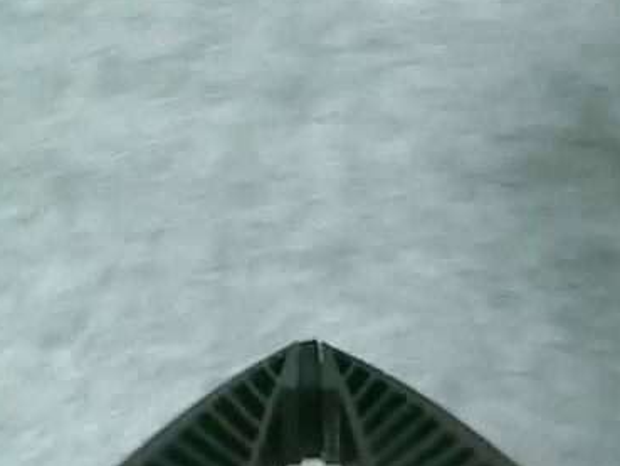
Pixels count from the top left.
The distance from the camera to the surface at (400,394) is 11.3 centimeters.
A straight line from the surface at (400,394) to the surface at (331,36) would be 19.5 centimeters long.
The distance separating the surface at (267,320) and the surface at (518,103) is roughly 12.0 centimeters.
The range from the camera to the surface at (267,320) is 27.7 centimeters.
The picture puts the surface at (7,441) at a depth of 28.6 centimeters.
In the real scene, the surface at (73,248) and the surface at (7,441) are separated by 7.4 centimeters, point to point.
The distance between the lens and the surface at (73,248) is 28.8 centimeters.
